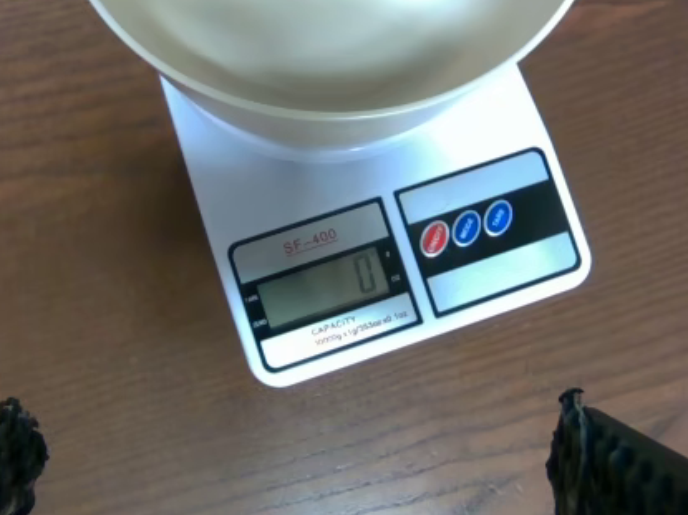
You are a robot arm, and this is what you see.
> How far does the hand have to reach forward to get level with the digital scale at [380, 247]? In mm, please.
130 mm.
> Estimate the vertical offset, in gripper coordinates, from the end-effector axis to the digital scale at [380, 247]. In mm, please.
26 mm down.
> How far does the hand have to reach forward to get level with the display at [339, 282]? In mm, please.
122 mm.
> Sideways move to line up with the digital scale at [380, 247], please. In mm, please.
35 mm right.
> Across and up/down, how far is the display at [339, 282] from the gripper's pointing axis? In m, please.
0.02 m right; 0.04 m down.
